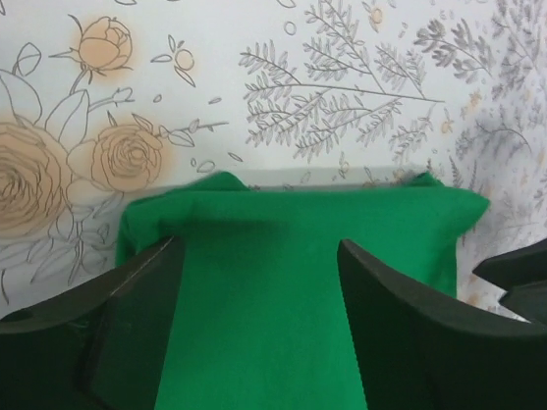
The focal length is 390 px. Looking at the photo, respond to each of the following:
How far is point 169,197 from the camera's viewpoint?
0.151m

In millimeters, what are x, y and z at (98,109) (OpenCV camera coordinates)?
(-62, -34, 132)

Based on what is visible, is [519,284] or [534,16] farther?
[534,16]

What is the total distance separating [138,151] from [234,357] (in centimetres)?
10.6

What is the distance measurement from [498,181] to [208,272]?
0.304 m

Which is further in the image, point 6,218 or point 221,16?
point 221,16

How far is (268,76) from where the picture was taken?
0.173 m

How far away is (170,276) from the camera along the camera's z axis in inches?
5.17

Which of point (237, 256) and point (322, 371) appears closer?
point (237, 256)

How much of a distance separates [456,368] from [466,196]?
9.07 inches

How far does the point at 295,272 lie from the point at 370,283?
0.093 meters

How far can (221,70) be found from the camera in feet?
0.518

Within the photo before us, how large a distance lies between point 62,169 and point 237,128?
0.073m

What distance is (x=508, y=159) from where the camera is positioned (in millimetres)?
357

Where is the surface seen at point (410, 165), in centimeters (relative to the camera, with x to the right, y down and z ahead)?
(9.1, -2.7, 25.9)

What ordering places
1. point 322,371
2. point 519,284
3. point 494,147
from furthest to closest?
1. point 494,147
2. point 519,284
3. point 322,371

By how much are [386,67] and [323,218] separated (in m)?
0.097

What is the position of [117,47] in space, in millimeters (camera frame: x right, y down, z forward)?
(-55, -55, 131)

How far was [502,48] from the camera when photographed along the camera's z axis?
0.300 m

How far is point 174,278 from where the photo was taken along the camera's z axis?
0.448 ft

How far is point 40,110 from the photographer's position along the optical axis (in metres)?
0.121

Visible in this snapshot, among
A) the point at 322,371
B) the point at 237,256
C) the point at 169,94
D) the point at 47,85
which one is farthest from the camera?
the point at 322,371

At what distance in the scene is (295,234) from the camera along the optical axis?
0.615 feet
